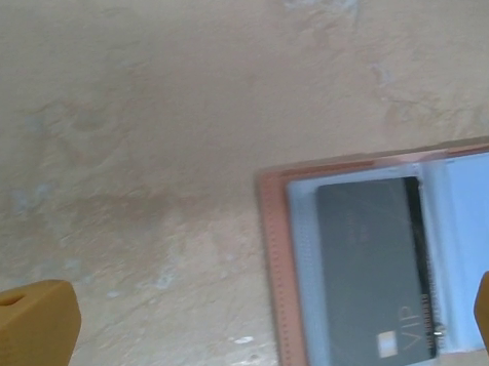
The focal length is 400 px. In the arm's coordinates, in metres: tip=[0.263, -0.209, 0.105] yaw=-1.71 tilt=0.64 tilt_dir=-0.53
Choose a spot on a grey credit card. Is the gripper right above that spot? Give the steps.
Grey credit card: at (374, 257)
Going straight down, the gripper lands at: (216, 248)
Offset right in the picture ≈ 0.071 m
Offset up in the picture ≈ -0.004 m
Picture right, in the arm's axes = (cos(yaw), sin(yaw)) = (cos(-1.71), sin(-1.71)) = (-0.139, -0.990)
Picture up, in the arm's axes = (-sin(yaw), cos(yaw)) = (0.990, -0.139)
Move = offset right × picture right + offset up × picture up = 0.071 × (-0.139, -0.990) + (-0.004) × (0.990, -0.139) = (-0.014, -0.070) m
New position = tip + move = (0.263, -0.209) + (-0.014, -0.070) = (0.249, -0.279) m
Distance to move = √((-0.014)² + (-0.070)²) = 0.071 m
Lined up (within 0.02 m)? 0.071 ≥ 0.02, so no
